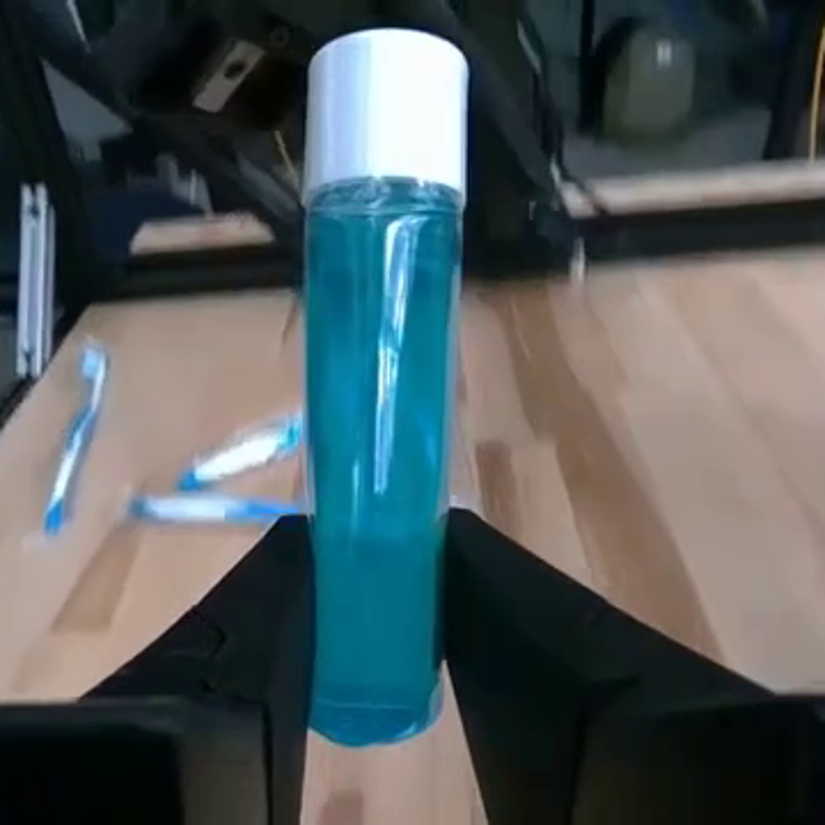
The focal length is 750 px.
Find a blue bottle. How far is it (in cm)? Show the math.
Position in the image: (386, 76)
Opposite edges: (307, 386), (449, 389)
Apparent size = √((449 - 307)² + (389 - 386)²) = 142 px
True size ≈ 1.8 cm
Depth = focal length × true size / apparent size = 750 × 1.8 / 142 = 9.5 cm
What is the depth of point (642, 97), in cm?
309.7
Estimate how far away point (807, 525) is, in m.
0.348
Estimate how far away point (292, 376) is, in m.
0.516
